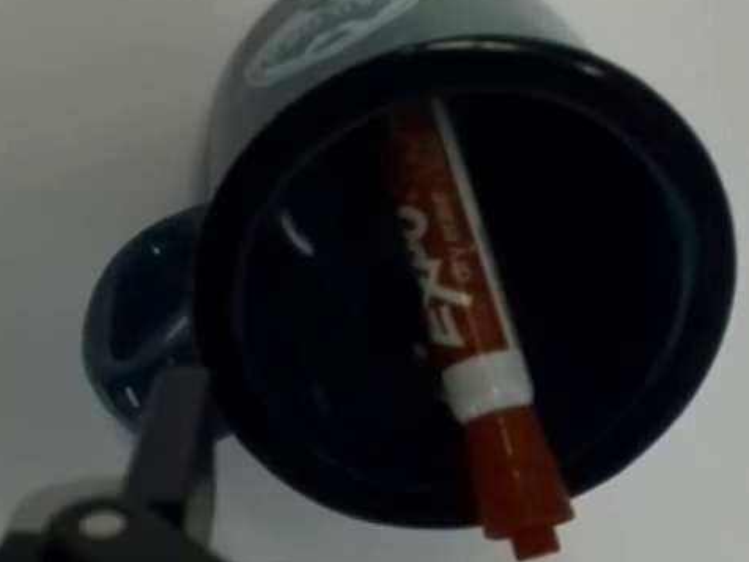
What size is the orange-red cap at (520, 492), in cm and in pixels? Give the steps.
Real span ≈ 2.8 cm
Edges: (499, 411), (537, 555)
Apparent span = √((537 - 499)² + (555 - 411)²) = 149 px
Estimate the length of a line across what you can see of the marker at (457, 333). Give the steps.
Real span ≈ 1.7 cm
Edges: (428, 343), (511, 317)
Apparent span = √((511 - 428)² + (343 - 317)²) = 87 px
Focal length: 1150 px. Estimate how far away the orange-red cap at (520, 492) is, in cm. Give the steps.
Distance = focal length · real span / apparent span = 1150 · 2.8 / 149 = 21.6 cm
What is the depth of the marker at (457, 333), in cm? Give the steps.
Distance = focal length · real span / apparent span = 1150 · 1.7 / 87 = 22.5 cm
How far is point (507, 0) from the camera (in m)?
0.228
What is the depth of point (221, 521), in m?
0.351
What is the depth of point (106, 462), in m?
0.340
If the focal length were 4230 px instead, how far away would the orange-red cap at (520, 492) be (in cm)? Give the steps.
Distance = focal length · real span / apparent span = 4230 · 2.8 / 149 = 79.5 cm
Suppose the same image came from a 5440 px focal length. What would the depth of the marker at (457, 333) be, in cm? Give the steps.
Distance = focal length · real span / apparent span = 5440 · 1.7 / 87 = 106.3 cm
